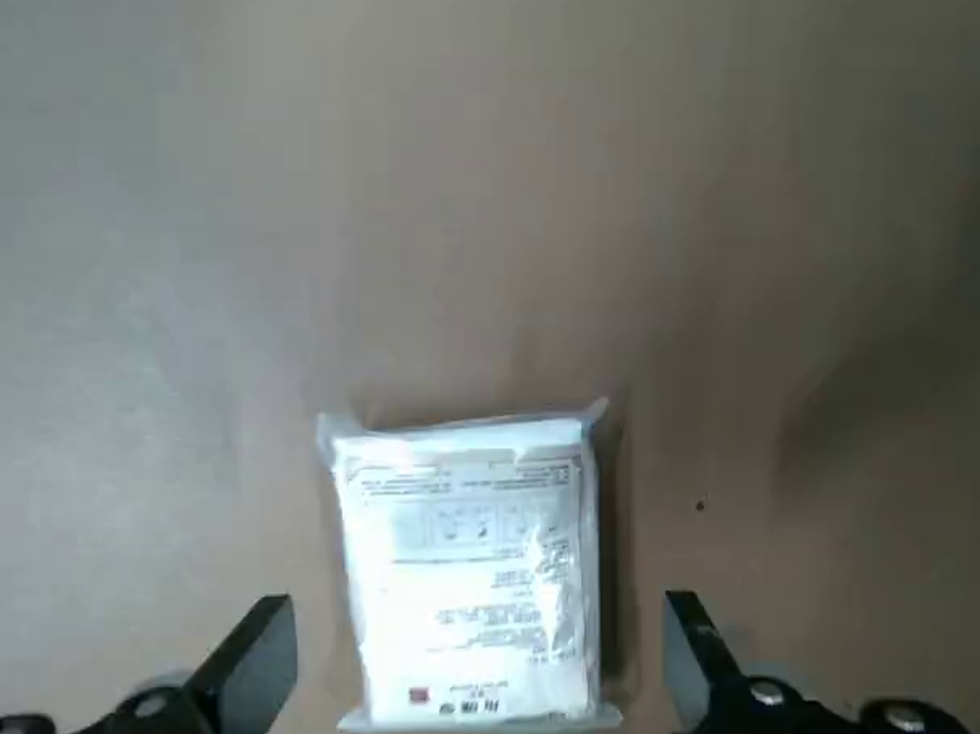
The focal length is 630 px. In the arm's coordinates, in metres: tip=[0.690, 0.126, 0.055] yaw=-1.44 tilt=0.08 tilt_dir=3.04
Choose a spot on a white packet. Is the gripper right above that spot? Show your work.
White packet: at (472, 521)
Going straight down, the gripper lands at: (490, 555)
Offset right in the image ≈ -0.006 m
Offset up in the image ≈ 0.011 m
Image right, in the arm's axes = (cos(yaw), sin(yaw)) = (cos(-1.44), sin(-1.44)) = (0.130, -0.991)
Image up, in the arm's axes = (-sin(yaw), cos(yaw)) = (0.991, 0.130)
Move = offset right × image right + offset up × image up = -0.006 × (0.130, -0.991) + 0.011 × (0.991, 0.130) = (0.010, 0.007) m
Goal = tip + move = (0.690, 0.126) + (0.010, 0.007) = (0.700, 0.133) m
Distance to move = √(0.010² + 0.007²) = 0.012 m
Lined up (within 0.02 m)? 0.012 < 0.02, so yes
